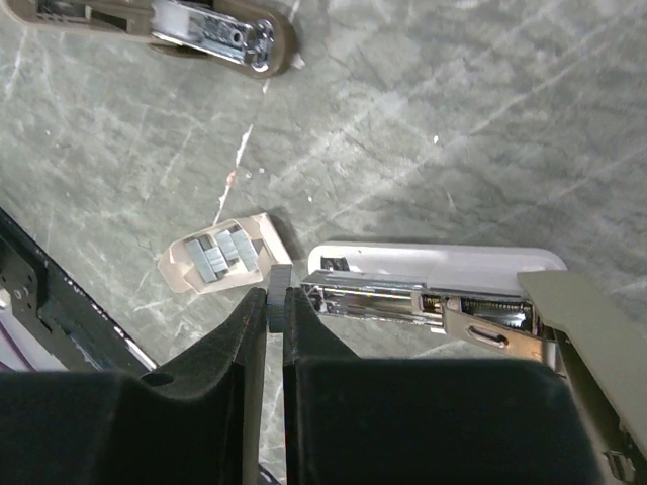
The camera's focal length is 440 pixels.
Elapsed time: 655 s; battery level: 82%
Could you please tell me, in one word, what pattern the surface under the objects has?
Marbled
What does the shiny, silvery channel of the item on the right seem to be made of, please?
It seems to be made of metal.
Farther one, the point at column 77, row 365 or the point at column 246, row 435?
The more distant is the point at column 77, row 365.
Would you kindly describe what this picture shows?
Dark gripper fingers hold a small grey strip of staples beside an open stapler, with a small opened carton of staples to the left and part of another stapler at the top left.
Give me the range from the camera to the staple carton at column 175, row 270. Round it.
10 inches, roughly.
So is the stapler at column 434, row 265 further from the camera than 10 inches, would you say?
No.
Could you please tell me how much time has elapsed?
655 seconds
